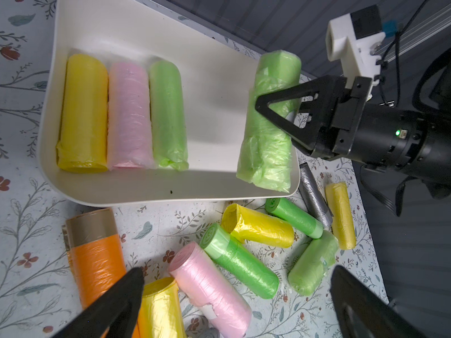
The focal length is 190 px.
When the yellow roll @ (81, 147) is dragged toward the photo's centre, which side of it leads, left or right? -> right
A hand sweeping in sideways from the left side of the frame would come level with which one first, the green roll @ (225, 250) or the yellow roll @ (81, 147)? -> the yellow roll
